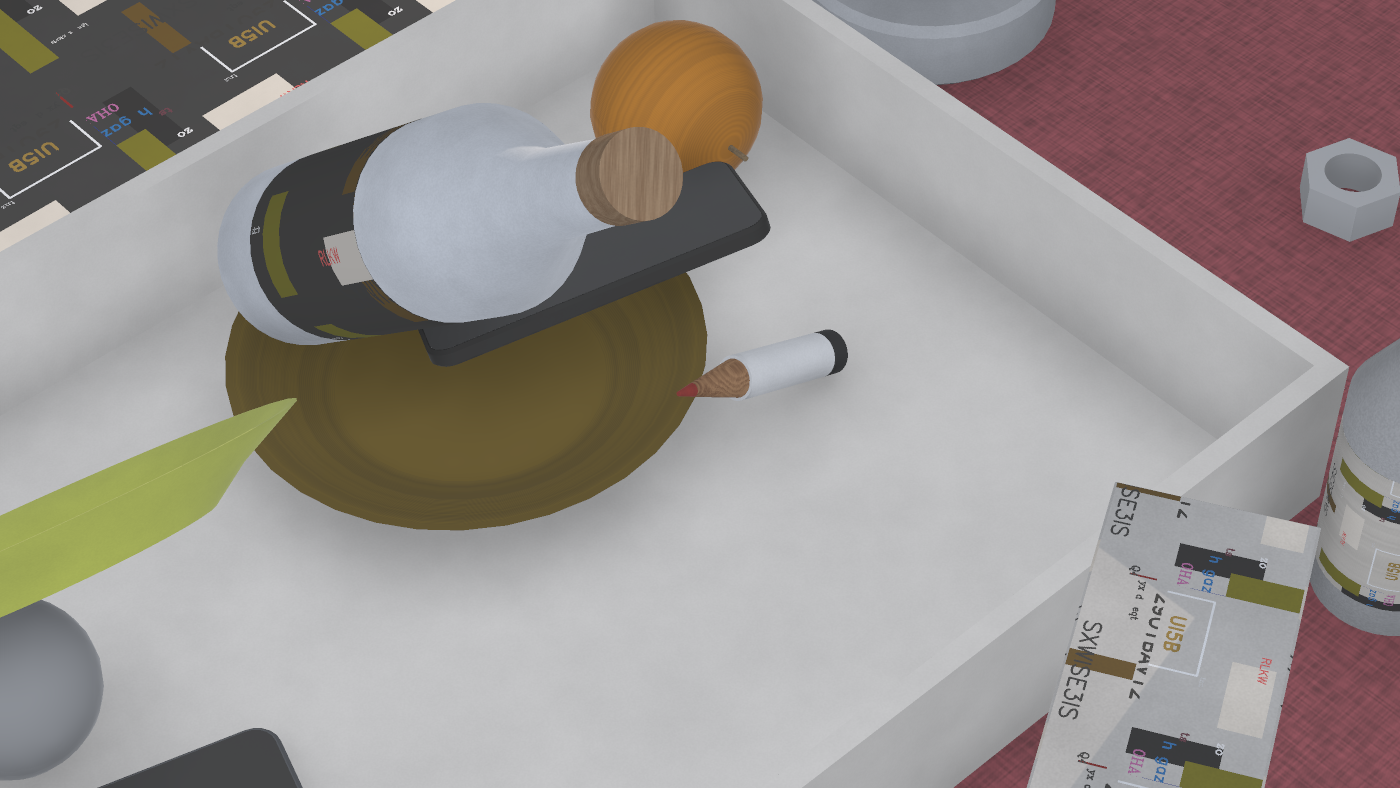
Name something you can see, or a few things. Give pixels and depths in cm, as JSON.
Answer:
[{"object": "nut", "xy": [1354, 174], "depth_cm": 118.1}]

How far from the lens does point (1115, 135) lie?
1.214 meters

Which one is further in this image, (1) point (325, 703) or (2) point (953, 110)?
(2) point (953, 110)

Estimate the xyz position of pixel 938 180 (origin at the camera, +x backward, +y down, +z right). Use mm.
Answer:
(-1144, -91, 101)

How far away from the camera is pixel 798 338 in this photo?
1.095m

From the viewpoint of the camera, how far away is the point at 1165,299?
1.064 metres

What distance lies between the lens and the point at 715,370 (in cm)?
106.0

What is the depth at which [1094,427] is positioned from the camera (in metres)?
1.091

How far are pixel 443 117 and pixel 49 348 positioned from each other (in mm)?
251

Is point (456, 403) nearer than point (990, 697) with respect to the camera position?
No

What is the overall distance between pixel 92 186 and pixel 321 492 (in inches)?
44.49

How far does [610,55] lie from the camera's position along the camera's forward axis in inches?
45.65

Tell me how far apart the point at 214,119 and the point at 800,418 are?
1.167 metres

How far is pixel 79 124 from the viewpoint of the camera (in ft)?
7.080

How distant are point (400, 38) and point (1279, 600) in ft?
1.723

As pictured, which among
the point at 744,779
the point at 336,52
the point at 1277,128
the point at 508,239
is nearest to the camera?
the point at 508,239

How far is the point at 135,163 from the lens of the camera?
83.68 inches

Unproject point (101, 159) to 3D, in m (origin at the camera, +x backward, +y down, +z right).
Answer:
(-2.129, -0.185, -0.472)
